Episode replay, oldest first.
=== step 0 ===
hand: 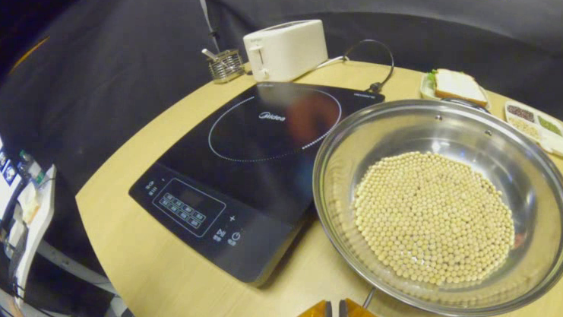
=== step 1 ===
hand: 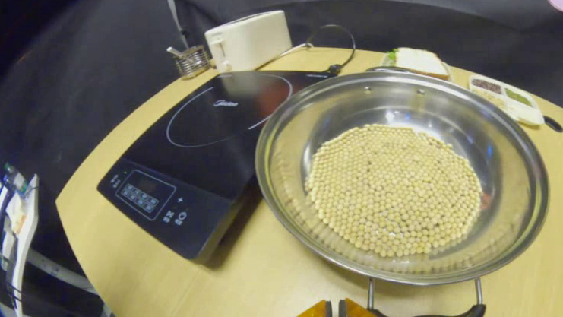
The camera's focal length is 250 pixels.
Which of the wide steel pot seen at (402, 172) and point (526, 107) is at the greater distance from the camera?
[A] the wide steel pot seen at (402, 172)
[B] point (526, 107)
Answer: [B]
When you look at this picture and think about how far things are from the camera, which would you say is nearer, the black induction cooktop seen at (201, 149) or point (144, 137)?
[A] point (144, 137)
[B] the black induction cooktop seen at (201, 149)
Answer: [B]
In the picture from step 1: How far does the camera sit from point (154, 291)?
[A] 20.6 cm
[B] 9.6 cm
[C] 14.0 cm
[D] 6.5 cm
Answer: [A]
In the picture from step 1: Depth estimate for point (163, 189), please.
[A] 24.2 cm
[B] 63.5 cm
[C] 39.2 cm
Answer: [A]
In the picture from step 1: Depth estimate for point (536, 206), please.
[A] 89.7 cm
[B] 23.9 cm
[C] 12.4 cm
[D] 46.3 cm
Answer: [C]
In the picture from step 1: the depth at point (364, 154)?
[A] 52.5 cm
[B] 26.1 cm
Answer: [B]
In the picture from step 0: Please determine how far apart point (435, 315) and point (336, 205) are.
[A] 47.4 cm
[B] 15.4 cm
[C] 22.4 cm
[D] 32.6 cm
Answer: [B]
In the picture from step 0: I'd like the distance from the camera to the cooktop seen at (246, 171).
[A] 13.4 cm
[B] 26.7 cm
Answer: [B]
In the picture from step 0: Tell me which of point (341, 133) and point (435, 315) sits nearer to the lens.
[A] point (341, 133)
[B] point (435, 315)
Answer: [B]
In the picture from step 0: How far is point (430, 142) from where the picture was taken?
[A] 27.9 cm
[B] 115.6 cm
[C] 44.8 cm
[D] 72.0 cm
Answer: [A]
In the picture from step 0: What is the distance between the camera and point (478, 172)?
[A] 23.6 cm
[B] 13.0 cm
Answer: [A]
